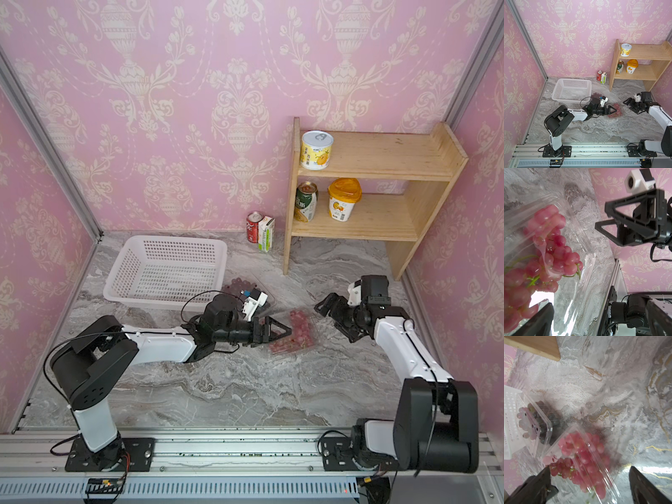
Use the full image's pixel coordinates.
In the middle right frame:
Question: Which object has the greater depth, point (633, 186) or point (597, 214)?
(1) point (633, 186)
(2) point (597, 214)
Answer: 2

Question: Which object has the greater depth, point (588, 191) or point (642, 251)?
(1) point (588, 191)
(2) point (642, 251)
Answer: 2

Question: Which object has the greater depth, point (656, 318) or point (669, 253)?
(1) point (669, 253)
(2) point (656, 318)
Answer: 1

